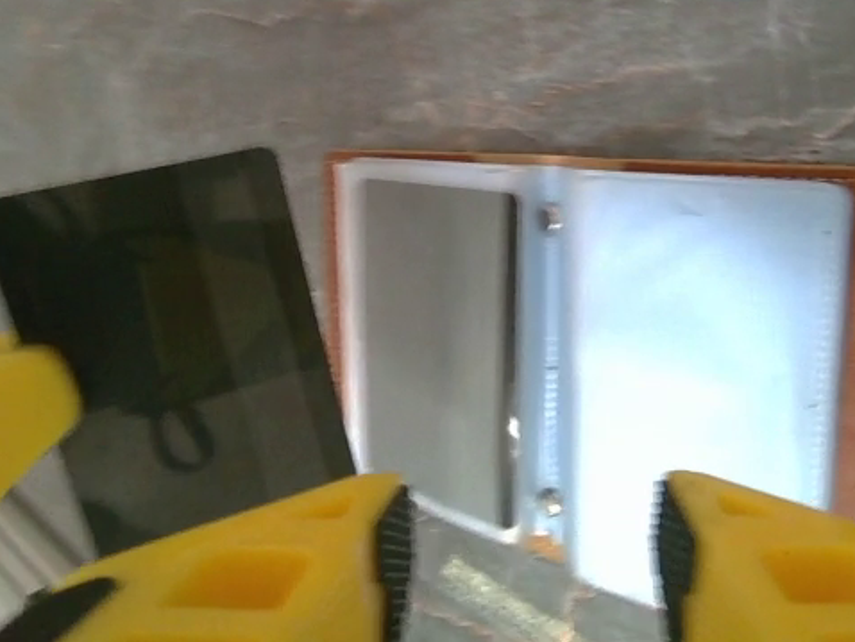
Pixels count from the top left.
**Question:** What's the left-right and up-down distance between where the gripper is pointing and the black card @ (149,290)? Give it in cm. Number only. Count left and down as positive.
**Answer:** 7.7, -0.2

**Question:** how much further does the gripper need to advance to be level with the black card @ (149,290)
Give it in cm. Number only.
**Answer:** 5.2

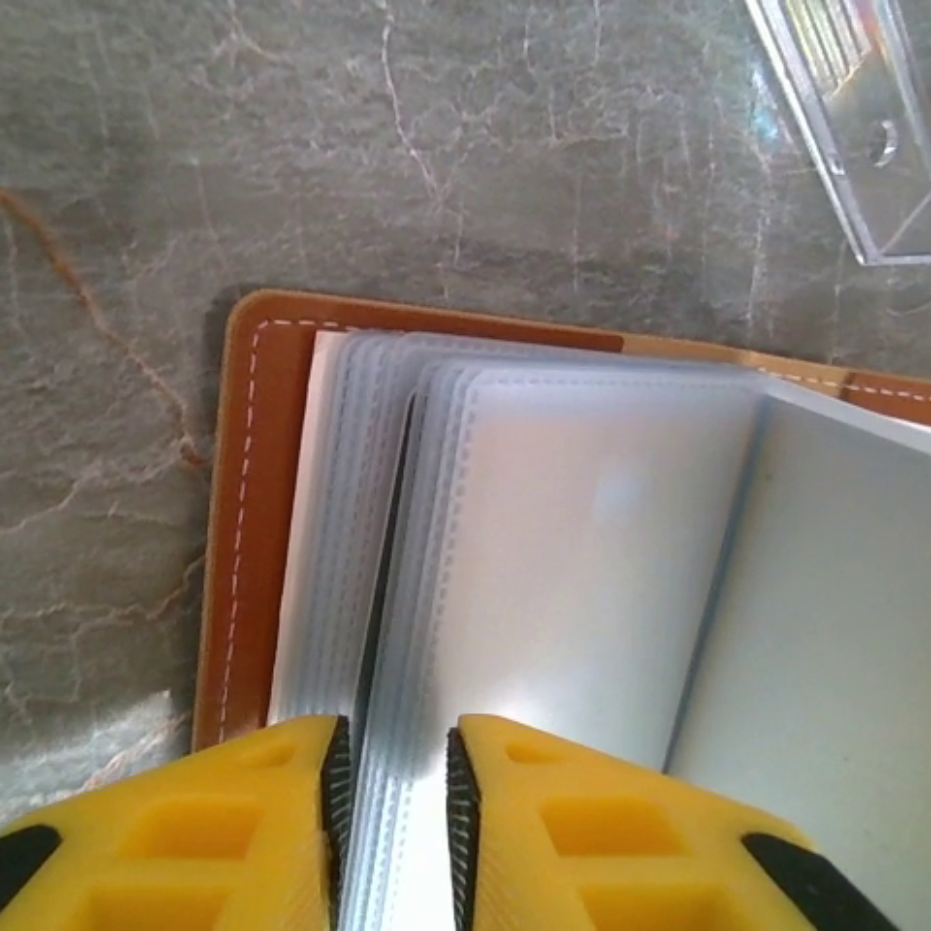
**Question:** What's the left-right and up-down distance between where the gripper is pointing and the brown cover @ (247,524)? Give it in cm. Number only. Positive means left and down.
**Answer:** 1.9, -2.5

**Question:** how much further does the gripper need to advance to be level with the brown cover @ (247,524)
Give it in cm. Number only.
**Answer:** 1.2

